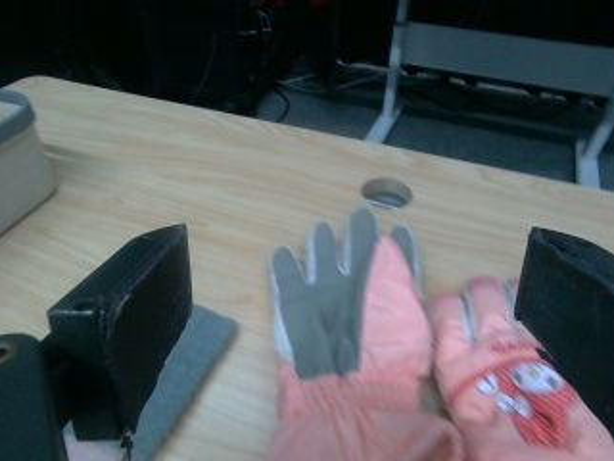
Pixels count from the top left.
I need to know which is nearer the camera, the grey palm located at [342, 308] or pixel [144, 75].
the grey palm located at [342, 308]
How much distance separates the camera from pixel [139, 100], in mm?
545 mm
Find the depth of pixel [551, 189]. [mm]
413 mm
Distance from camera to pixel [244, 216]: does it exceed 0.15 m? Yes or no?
yes
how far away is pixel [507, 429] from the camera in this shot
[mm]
201 mm
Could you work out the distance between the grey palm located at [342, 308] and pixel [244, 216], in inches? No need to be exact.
6 in
